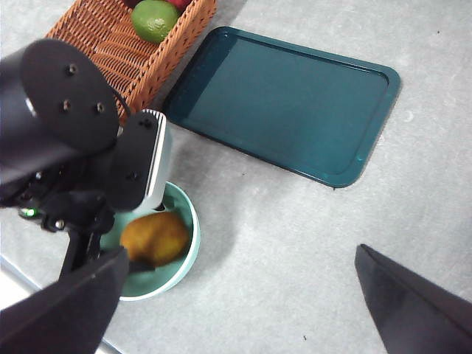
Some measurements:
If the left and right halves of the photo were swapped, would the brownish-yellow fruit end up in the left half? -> no
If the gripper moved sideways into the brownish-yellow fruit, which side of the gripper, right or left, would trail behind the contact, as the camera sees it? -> right
